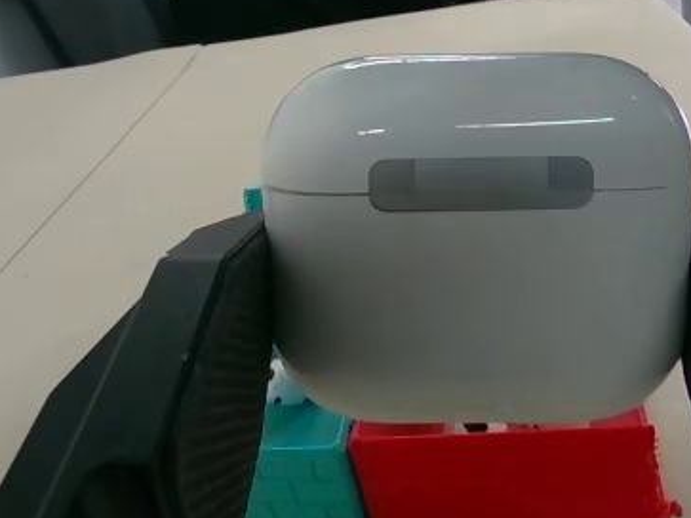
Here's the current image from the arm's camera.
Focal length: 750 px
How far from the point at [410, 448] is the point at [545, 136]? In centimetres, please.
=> 11.9 centimetres.
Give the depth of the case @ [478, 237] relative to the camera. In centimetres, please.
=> 8.4 centimetres.
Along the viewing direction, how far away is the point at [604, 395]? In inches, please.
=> 3.5 inches.
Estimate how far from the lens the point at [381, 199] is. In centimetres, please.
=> 8.4 centimetres.
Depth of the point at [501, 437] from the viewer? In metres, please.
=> 0.176 metres.
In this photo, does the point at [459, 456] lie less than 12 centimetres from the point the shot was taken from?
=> No.
